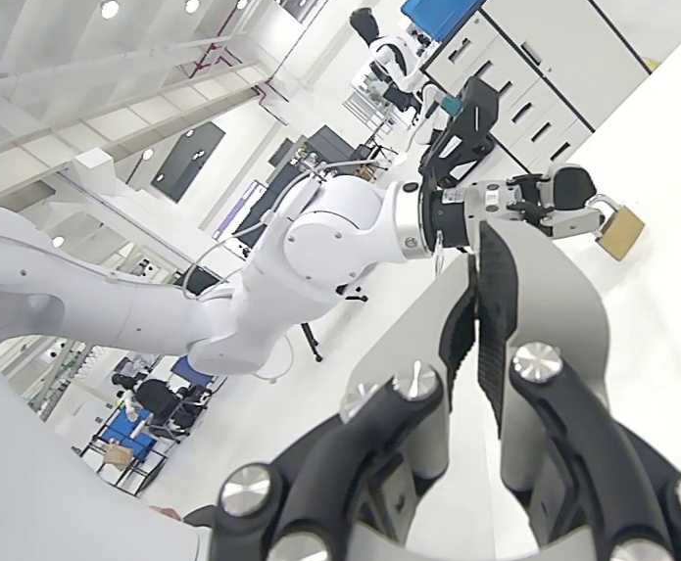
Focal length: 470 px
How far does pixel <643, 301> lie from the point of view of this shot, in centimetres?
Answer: It's roughly 33.7 centimetres from the lens.
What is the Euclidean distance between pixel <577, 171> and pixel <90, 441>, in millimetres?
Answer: I get 5587 millimetres.
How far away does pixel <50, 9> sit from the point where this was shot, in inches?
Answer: Around 151.2 inches.
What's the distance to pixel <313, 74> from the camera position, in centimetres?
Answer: 557.6 centimetres from the camera.
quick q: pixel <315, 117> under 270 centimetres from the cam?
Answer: No.
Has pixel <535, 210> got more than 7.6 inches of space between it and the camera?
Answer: Yes.
